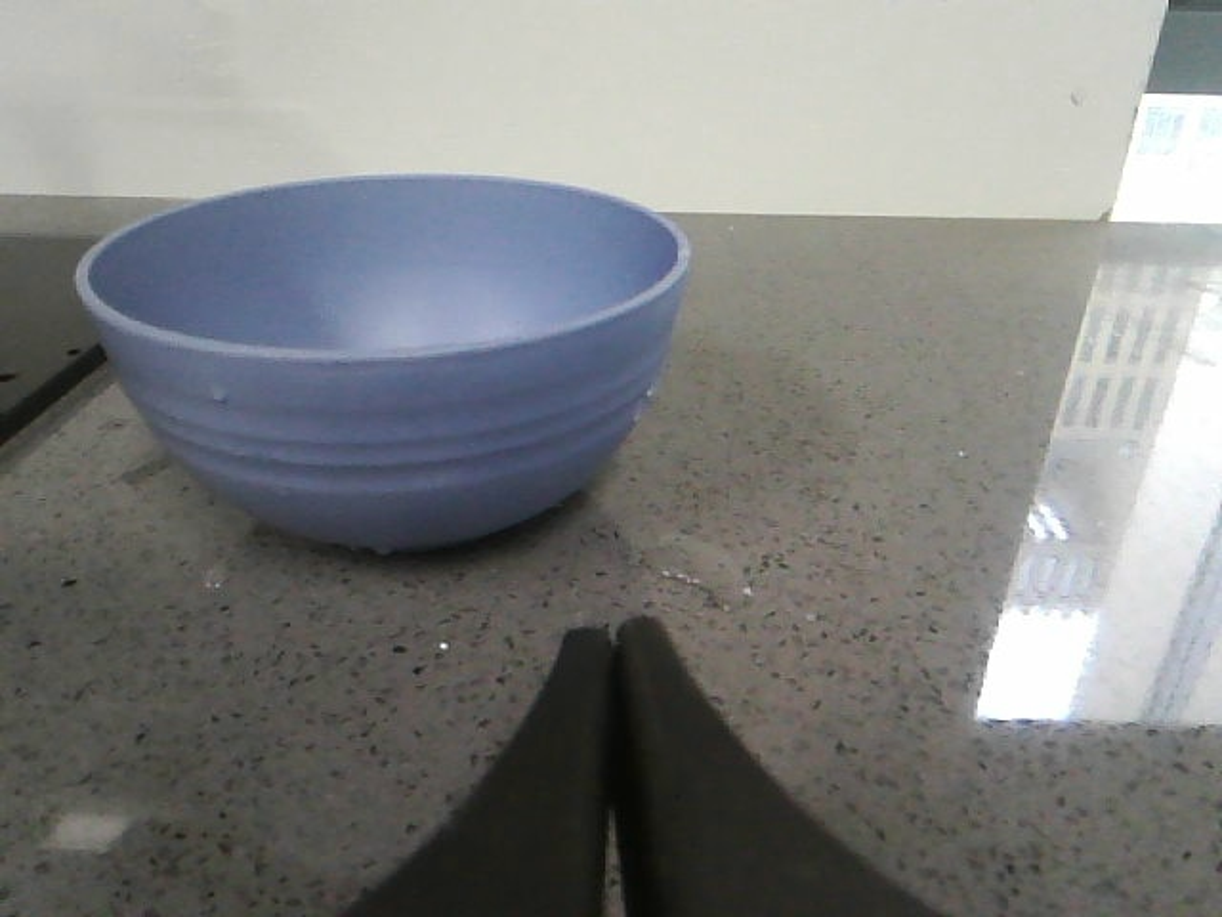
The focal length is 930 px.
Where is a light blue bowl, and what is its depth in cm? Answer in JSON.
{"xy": [396, 362], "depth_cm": 17.8}
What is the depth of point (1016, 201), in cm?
55.0
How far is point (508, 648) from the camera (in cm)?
21.6
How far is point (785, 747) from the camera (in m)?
0.192
